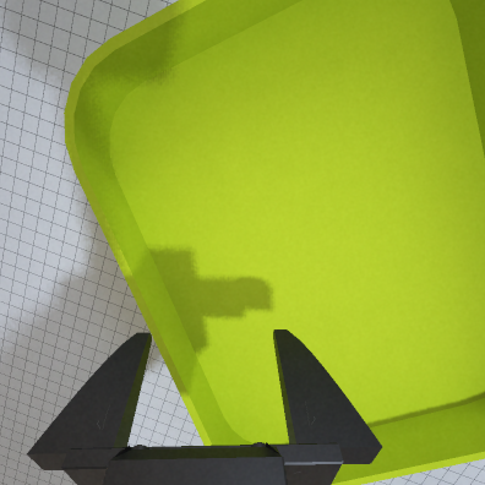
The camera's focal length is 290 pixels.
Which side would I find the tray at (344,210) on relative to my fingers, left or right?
Right.
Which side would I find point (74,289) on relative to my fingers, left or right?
Left.
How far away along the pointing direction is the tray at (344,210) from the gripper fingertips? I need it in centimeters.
6.7 centimeters.
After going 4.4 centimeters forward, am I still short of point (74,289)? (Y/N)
Y.
